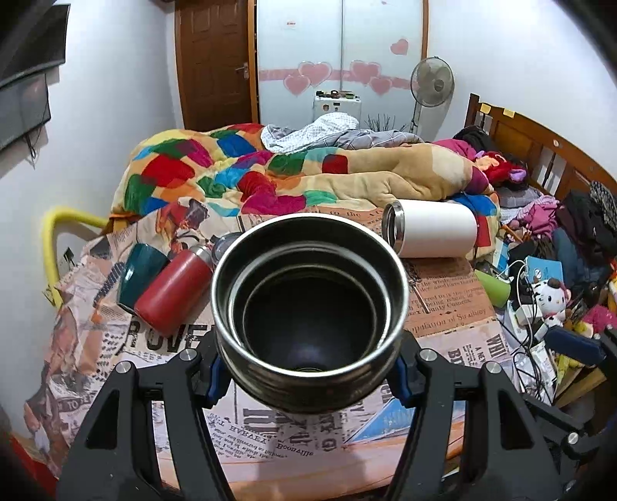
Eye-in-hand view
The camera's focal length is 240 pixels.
teal cup (x, y) = 135,278
red bottle pixel = 172,289
